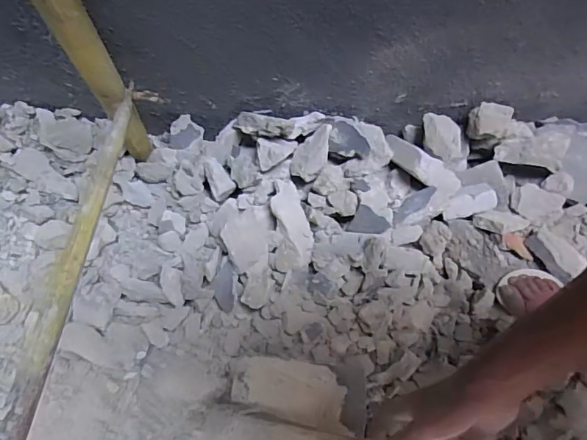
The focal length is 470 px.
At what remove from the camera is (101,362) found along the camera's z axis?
29.14 inches

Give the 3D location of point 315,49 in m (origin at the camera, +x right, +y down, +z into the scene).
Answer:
(0.035, -0.265, 0.731)

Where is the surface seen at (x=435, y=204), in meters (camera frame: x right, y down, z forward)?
(0.255, -0.028, 0.842)

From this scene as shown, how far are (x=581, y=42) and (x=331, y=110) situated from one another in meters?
0.426

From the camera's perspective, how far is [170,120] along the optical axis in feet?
2.876

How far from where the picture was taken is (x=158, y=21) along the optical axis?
0.649 meters

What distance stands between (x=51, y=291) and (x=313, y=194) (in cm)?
51.0

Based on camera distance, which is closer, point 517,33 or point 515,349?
point 515,349

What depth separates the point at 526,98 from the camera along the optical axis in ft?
3.017

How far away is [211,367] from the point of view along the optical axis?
0.752m

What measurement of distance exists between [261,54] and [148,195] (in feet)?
1.005

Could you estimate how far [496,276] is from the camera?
0.822 meters

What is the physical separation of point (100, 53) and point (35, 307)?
0.459m

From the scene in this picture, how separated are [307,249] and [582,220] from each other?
1.792 ft

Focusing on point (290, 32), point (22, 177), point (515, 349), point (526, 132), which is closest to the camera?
point (515, 349)

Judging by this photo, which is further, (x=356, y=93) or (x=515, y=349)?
(x=356, y=93)

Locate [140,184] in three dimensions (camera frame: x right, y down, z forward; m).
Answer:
(-0.263, -0.061, 0.804)

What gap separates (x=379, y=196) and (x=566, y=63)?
39.7 centimetres

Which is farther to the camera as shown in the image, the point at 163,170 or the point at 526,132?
the point at 526,132

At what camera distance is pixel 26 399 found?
1.089ft

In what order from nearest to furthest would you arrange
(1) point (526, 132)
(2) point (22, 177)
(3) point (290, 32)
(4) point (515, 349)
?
(4) point (515, 349), (3) point (290, 32), (2) point (22, 177), (1) point (526, 132)

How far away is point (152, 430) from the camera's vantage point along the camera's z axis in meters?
0.724

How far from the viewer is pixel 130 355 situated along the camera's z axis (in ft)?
2.483
